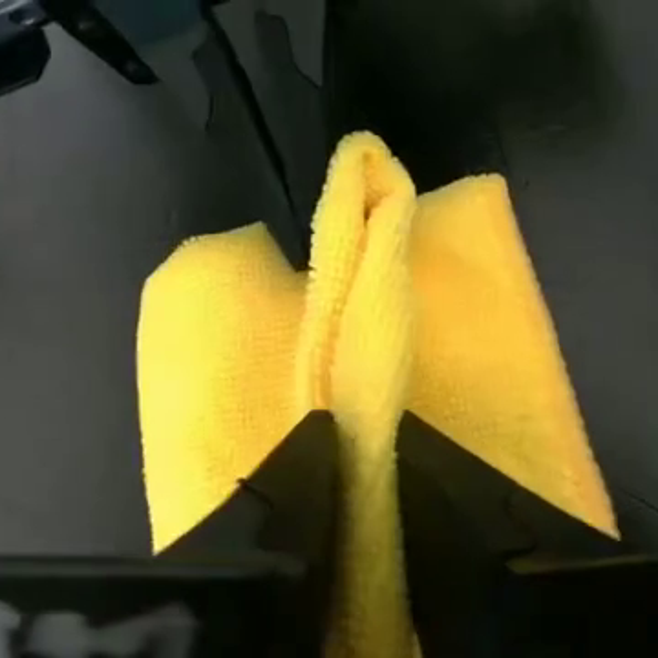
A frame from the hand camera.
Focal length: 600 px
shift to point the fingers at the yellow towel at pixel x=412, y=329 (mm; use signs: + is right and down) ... 9, -20
